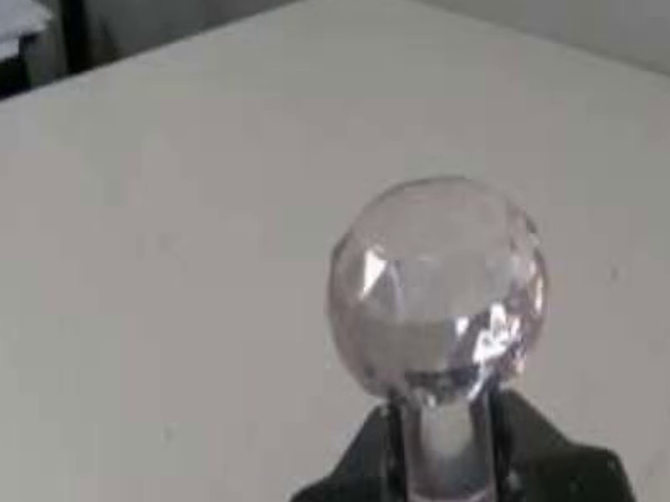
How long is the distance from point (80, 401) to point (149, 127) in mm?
194

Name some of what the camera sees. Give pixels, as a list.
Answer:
- stamp (437, 305)

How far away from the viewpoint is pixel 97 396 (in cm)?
27.3

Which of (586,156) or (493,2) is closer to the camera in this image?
(586,156)

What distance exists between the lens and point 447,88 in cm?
43.4

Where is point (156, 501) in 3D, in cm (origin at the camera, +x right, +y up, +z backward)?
(-5.0, -5.4, -23.5)

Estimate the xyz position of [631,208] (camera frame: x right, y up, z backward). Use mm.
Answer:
(118, 13, -318)

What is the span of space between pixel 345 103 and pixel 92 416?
0.700 ft

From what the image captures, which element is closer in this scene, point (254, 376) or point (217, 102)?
point (254, 376)

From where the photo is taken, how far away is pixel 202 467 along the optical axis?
24.4cm

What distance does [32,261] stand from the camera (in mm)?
350

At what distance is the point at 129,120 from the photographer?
459mm

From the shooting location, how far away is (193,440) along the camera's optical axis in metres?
0.253

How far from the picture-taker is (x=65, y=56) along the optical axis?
0.833 m

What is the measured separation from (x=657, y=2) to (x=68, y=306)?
0.991 ft

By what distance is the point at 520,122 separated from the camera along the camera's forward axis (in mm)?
390

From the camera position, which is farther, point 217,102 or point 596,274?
point 217,102

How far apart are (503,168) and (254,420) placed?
0.517 feet
